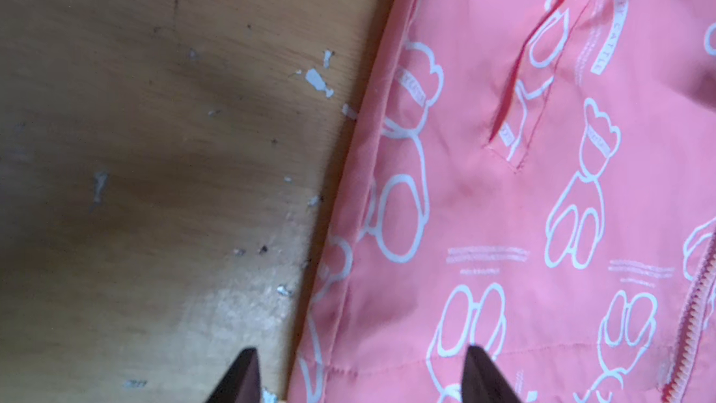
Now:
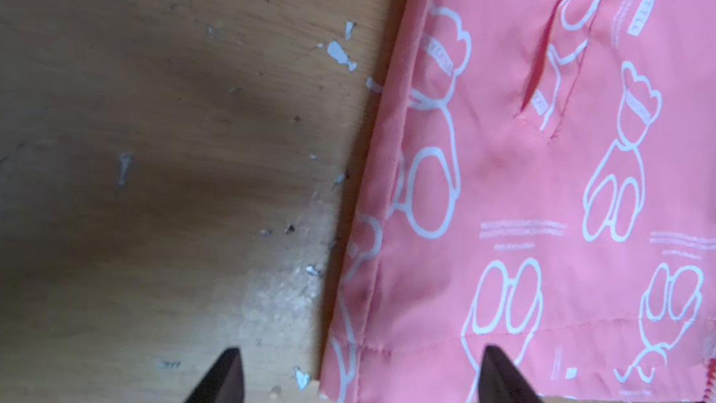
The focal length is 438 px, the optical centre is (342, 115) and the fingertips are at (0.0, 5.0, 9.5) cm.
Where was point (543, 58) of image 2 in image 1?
[511, 92]
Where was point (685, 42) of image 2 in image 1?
[643, 83]
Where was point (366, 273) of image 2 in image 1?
[336, 295]
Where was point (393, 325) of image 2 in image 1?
[360, 347]
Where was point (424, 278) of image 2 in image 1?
[391, 300]
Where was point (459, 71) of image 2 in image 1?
[431, 103]
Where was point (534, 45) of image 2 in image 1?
[503, 79]
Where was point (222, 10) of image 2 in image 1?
[204, 35]
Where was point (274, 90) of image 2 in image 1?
[252, 114]
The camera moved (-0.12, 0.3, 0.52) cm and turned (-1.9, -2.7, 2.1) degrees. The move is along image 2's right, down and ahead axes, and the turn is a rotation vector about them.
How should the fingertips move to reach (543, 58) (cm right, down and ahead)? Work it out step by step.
Same point in image 1: (511, 92)
Lens distortion: small, but non-square pixels can throw off triangulation
Depth: about 15.2 cm
Right of the camera = (x - centre x) * depth / focal length = (543 - 342) * 15.2 / 438 = 7.0 cm
Down from the camera = (y - centre y) * depth / focal length = (58 - 115) * 15.2 / 438 = -2.0 cm
Offset = (right, down, depth) - fingertips = (7.0, -2.0, 15.2) - (0.0, 5.0, 9.5) = (7.0, -7.0, 5.7) cm
Is that point where the fingertips would close? no
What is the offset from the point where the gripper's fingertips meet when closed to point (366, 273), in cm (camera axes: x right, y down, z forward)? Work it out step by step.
Same point in image 1: (336, 295)
Lens distortion: small
Corrected for the turn = (336, 295) rotated by (1.9, 2.7, -2.1) degrees = (363, 278)
Shift in y = 278 - 273 = 5 px, too small to triangulate
Depth: about 13.7 cm
Right of the camera: about 0.8 cm
Down from the camera: about 4.6 cm
Offset = (right, down, depth) - fingertips = (0.8, 4.6, 13.7) - (0.0, 5.0, 9.5) = (0.8, -0.4, 4.2) cm
Is that point where the fingertips would close? no
